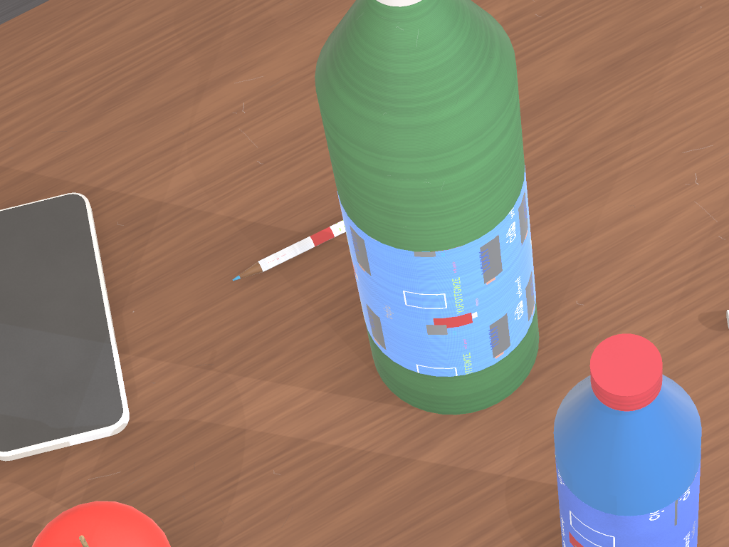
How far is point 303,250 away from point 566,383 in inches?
6.43

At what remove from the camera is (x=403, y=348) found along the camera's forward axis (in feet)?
3.55

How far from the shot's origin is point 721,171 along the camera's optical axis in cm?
118.8

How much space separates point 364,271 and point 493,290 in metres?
0.06

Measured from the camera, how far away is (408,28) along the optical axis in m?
0.90

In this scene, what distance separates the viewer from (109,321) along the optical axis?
1.17m

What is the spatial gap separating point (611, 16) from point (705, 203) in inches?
5.44

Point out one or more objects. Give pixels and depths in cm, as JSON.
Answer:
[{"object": "bottle", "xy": [628, 453], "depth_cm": 93.2}]

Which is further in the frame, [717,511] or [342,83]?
[717,511]

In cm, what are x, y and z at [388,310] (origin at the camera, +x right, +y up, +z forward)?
(1.1, -1.8, 105.6)

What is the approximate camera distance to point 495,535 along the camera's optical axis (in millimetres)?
1087

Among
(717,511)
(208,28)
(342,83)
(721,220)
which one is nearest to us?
(342,83)

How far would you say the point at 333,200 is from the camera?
3.956ft

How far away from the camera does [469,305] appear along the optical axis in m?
1.04

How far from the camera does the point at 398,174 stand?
3.102 ft

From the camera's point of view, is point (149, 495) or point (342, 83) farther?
point (149, 495)

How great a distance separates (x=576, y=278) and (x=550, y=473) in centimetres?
11.6

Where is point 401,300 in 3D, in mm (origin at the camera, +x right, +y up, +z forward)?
(18, -13, 1039)
